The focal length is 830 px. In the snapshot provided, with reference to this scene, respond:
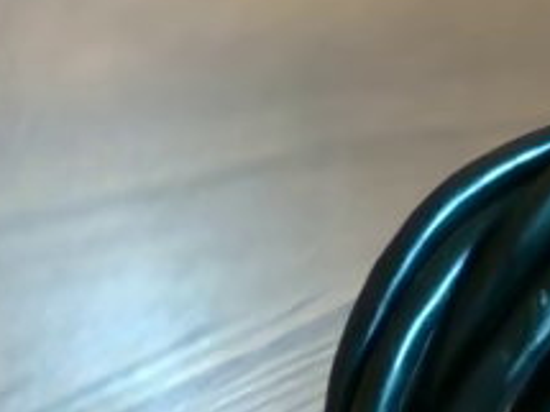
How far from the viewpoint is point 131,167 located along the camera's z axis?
0.527m

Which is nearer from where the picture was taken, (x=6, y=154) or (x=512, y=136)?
(x=6, y=154)

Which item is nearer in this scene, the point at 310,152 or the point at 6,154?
the point at 6,154

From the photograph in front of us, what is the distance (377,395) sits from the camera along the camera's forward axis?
90mm

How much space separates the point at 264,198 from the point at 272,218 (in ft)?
0.047

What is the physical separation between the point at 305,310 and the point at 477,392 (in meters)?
0.437

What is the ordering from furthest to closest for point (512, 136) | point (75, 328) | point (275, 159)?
point (512, 136), point (275, 159), point (75, 328)

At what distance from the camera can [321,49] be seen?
1.950ft

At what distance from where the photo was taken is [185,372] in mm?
489

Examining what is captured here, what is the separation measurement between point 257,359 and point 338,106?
0.617 feet

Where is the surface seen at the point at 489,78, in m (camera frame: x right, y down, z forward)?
(0.164, -0.097, 0.628)

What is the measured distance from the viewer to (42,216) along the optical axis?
1.645 ft

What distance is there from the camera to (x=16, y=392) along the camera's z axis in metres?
0.462

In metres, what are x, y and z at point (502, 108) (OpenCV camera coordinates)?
(0.172, -0.073, 0.620)

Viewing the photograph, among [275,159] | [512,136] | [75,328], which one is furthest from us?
[512,136]

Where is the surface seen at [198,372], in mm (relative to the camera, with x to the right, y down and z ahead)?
(-44, 98, 491)

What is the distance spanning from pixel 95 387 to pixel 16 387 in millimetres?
41

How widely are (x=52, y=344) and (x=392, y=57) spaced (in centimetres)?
30.9

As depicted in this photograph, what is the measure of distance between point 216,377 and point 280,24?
0.822 feet

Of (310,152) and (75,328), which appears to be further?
(310,152)

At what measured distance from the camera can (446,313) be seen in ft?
0.306

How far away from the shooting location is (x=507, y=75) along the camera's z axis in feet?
2.079

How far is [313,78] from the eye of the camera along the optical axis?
585mm
